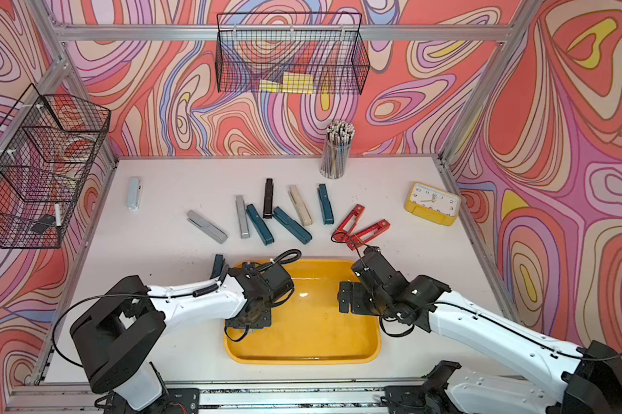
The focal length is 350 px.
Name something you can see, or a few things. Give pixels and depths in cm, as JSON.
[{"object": "dark teal pruning pliers", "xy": [218, 265], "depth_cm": 93.9}, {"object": "grey pruning pliers upright", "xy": [239, 203], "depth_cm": 107.3}, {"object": "grey pruning pliers angled", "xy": [194, 217], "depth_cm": 104.8}, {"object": "black pruning pliers", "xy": [268, 196], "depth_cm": 108.8}, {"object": "teal pruning pliers upright", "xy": [328, 210], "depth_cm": 104.7}, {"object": "beige pruning pliers", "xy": [304, 214], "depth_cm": 104.4}]
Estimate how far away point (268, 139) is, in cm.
122.4
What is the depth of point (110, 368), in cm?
42.8
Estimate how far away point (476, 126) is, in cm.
110.5
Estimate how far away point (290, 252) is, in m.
0.735
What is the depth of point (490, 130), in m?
1.046
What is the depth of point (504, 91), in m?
0.986
